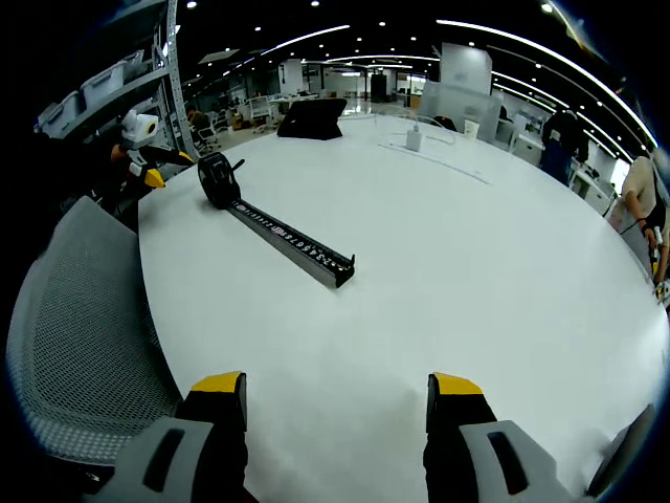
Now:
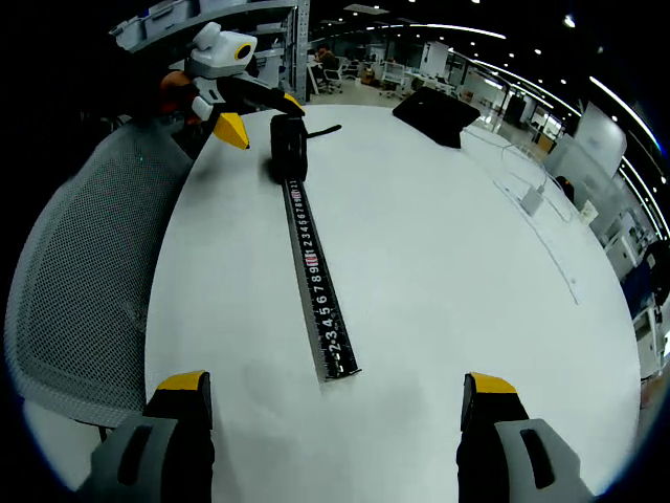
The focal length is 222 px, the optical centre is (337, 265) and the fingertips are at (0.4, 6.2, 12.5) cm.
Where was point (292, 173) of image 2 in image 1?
[230, 198]
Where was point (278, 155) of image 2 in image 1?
[212, 191]
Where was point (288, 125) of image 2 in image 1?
[213, 160]
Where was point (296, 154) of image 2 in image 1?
[228, 180]
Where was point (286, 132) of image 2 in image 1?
[212, 166]
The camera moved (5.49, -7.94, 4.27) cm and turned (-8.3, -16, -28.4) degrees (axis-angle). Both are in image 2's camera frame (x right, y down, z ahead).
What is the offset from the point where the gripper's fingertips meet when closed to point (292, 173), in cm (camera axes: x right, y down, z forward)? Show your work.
Match in image 1: (230, 198)
Lens distortion: too large to triangulate
Depth by eye ≈ 26.9 cm
Right of the camera ≈ -5.9 cm
Down from the camera ≈ -12.1 cm
Offset = (right, down, depth) - fingertips = (-5.9, -12.1, 26.9) - (0.4, 6.2, 12.5) = (-6.3, -18.3, 14.4) cm
Is that point where the fingertips would close? no
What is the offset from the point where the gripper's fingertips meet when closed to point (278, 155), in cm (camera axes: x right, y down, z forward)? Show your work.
Match in image 1: (212, 191)
Lens distortion: too large to triangulate
Depth by eye ≈ 26.0 cm
Right of the camera ≈ -7.7 cm
Down from the camera ≈ -14.5 cm
Offset = (right, down, depth) - fingertips = (-7.7, -14.5, 26.0) - (0.4, 6.2, 12.5) = (-8.1, -20.7, 13.5) cm
Is that point where the fingertips would close? no
